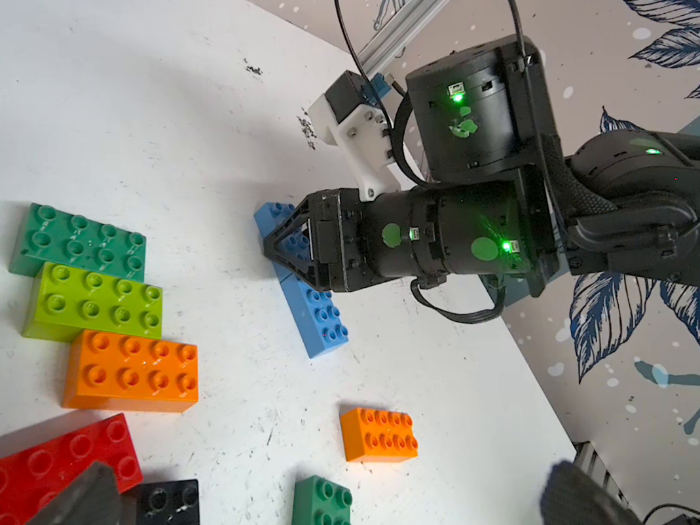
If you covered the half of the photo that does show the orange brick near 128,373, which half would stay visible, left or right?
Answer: right
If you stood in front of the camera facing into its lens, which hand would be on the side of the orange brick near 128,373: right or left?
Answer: right
